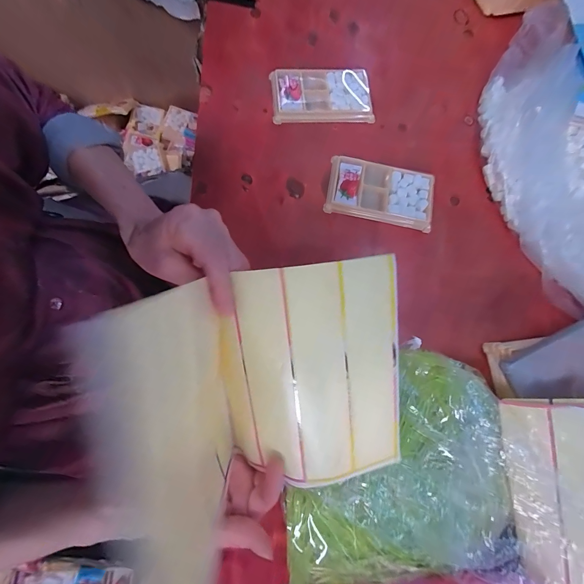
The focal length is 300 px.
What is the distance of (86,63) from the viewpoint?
27.02 inches

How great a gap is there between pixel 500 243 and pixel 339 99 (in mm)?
288

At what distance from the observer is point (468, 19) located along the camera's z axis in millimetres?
464

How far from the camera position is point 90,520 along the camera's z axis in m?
0.25

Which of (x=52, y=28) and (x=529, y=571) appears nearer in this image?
(x=529, y=571)

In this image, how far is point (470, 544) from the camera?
24.5 centimetres

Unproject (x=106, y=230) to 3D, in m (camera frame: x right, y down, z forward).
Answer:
(-0.251, -0.083, 0.399)

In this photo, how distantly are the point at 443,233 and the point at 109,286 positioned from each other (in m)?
0.42

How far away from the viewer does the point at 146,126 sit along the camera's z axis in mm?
727

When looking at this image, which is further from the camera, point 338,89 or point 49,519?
point 338,89

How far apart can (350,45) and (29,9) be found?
2.263ft

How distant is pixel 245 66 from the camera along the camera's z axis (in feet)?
1.34

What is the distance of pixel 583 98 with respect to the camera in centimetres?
38.1

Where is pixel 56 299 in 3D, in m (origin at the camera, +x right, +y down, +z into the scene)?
(-0.243, 0.008, 0.305)

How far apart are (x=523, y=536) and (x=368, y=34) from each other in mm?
611

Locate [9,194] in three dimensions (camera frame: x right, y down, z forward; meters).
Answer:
(-0.255, -0.088, 0.267)

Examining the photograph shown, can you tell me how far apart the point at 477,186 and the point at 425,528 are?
403 mm

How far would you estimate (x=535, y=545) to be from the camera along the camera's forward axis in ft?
0.77

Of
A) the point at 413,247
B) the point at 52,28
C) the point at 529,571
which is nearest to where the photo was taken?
the point at 529,571

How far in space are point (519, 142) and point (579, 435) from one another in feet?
1.12

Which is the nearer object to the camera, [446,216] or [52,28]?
[446,216]

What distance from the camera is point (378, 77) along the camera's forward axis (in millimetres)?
417

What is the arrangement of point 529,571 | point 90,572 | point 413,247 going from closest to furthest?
1. point 529,571
2. point 413,247
3. point 90,572
